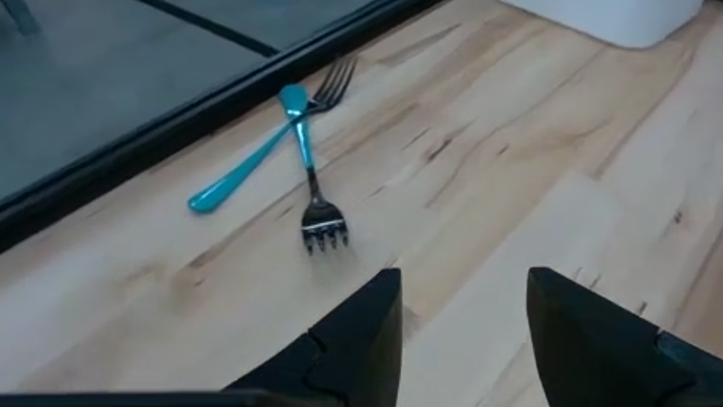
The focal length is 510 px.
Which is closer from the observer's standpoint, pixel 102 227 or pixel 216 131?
pixel 102 227

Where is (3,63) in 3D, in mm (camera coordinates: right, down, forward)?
(-1564, -616, 2409)

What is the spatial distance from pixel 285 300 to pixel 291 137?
0.472ft

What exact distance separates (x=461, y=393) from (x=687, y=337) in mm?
117

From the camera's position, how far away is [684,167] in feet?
1.037

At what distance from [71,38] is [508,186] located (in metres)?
2.773

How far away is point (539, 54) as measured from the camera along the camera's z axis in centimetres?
43.2

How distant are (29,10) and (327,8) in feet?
4.829

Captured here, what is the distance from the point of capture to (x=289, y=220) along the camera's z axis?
0.322 m

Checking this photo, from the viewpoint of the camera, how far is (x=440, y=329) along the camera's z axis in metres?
0.256

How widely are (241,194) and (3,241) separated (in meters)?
0.139

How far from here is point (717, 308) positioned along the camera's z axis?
0.795ft

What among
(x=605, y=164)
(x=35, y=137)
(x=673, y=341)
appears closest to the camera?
(x=673, y=341)

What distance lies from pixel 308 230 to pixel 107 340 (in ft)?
0.385

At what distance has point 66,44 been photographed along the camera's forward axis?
8.201ft

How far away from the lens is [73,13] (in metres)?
2.766

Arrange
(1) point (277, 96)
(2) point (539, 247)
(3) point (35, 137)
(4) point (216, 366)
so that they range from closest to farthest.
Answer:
(4) point (216, 366) < (2) point (539, 247) < (1) point (277, 96) < (3) point (35, 137)

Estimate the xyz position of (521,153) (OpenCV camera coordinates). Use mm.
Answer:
(111, -35, 344)

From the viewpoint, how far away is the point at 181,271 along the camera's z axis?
0.302 meters

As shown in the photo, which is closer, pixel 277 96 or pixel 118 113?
pixel 277 96

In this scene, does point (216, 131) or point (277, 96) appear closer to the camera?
point (216, 131)

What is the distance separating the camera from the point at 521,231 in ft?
0.965

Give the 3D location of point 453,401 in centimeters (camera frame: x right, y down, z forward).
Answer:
(4.2, 9.0, 22.9)
